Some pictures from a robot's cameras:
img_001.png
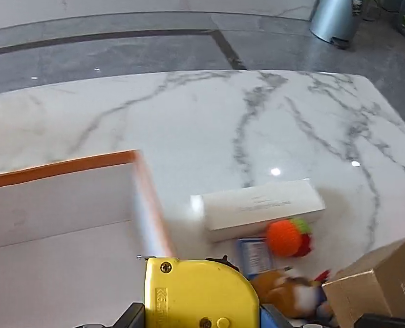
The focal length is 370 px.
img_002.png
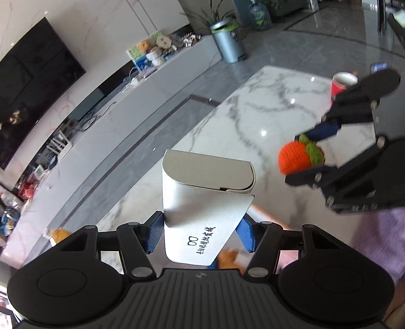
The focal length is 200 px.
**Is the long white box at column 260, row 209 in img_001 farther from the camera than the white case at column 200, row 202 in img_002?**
Yes

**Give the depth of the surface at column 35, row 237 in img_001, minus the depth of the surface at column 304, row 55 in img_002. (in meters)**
-1.045 meters

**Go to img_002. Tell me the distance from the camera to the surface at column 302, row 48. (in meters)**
1.486 meters

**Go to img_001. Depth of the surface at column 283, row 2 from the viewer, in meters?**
1.797 meters

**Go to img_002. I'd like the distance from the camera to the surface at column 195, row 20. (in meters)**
1.685 meters

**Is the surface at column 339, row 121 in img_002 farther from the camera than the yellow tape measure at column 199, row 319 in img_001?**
Yes

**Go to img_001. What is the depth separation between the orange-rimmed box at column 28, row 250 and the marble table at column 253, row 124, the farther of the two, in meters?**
0.205 meters

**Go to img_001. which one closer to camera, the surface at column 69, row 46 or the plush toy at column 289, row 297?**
The plush toy at column 289, row 297

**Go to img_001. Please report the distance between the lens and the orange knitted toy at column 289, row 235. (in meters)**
0.387 meters

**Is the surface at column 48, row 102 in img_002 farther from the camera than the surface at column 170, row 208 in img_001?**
Yes

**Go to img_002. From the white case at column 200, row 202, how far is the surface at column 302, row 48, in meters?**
2.025 meters

